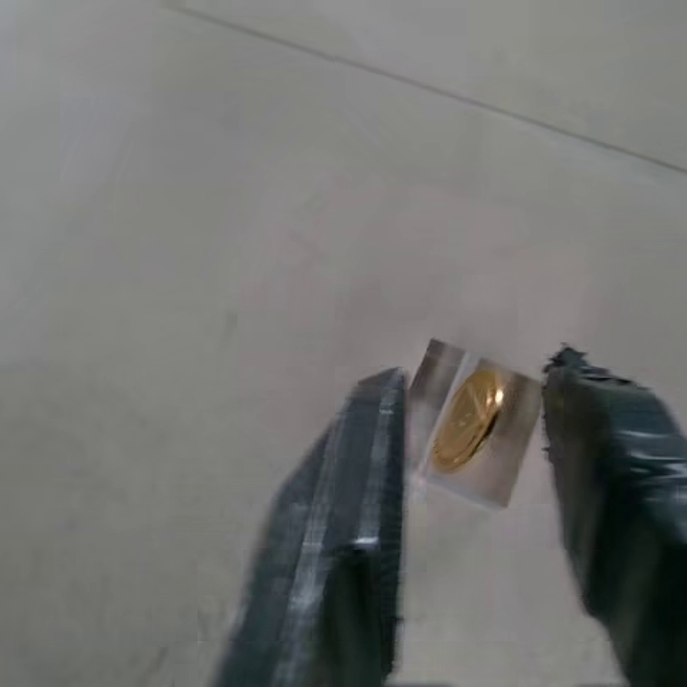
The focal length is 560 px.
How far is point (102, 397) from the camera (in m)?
0.13
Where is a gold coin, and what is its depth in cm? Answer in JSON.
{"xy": [475, 404], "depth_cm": 12.6}
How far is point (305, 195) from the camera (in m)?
0.16
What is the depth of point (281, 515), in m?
0.07
